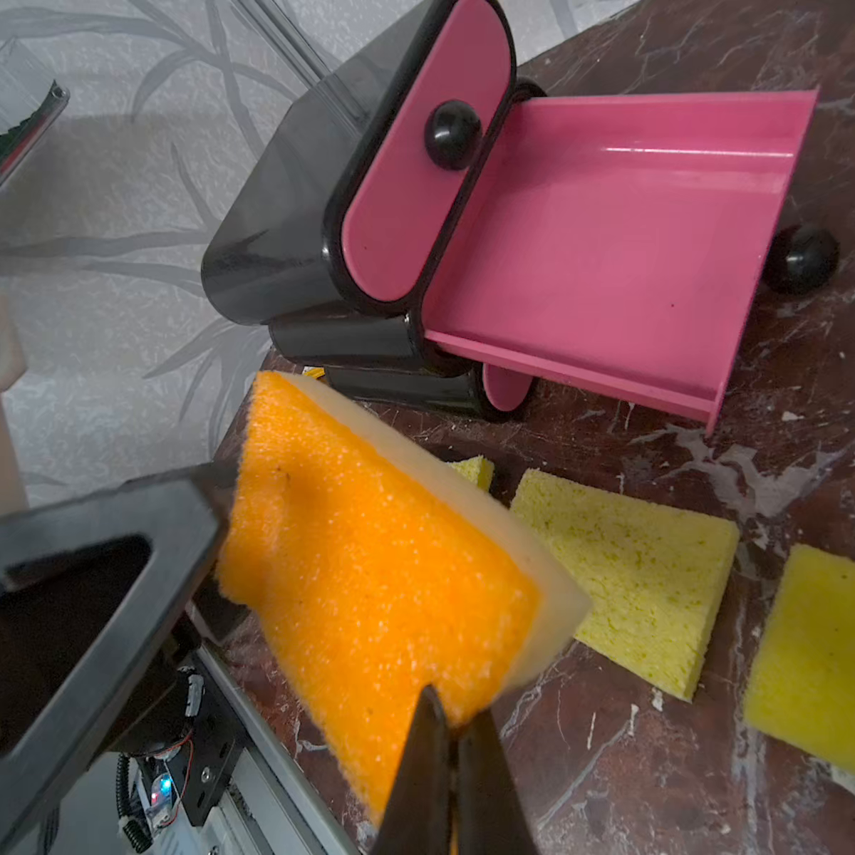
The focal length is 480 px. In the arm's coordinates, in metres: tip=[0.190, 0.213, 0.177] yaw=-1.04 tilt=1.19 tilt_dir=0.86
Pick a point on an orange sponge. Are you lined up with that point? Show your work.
Orange sponge: pixel (390, 574)
Where the gripper would land if lowered straight down: (704, 753)
Error right in the picture: about -0.003 m
Error up in the picture: about 0.020 m
Picture right, in the arm's axes = (cos(yaw), sin(yaw)) = (cos(-1.04), sin(-1.04)) = (0.506, -0.862)
Picture up, in the arm's axes = (-sin(yaw), cos(yaw)) = (0.862, 0.506)
Move = error right * picture right + error up * picture up = -0.003 * (0.506, -0.862) + 0.020 * (0.862, 0.506) = (0.016, 0.013) m
New position = tip + move = (0.190, 0.213) + (0.016, 0.013) = (0.206, 0.226) m
Length of the move = sqrt(0.016^2 + 0.013^2) = 0.021 m
Lined up (within 0.02 m)? 0.021 >= 0.02, so no
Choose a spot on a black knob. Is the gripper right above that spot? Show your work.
Black knob: pixel (457, 126)
Where the gripper would land if lowered straight down: (704, 753)
Error right in the picture: about -0.006 m
Error up in the picture: about 0.243 m
Picture right, in the arm's axes = (cos(yaw), sin(yaw)) = (cos(-1.04), sin(-1.04)) = (0.506, -0.862)
Picture up, in the arm's axes = (-sin(yaw), cos(yaw)) = (0.862, 0.506)
Move = error right * picture right + error up * picture up = -0.006 * (0.506, -0.862) + 0.243 * (0.862, 0.506) = (0.206, 0.128) m
New position = tip + move = (0.190, 0.213) + (0.206, 0.128) = (0.396, 0.341) m
Length of the move = sqrt(0.206^2 + 0.128^2) = 0.243 m
Lined up (within 0.02 m)? 0.243 >= 0.02, so no
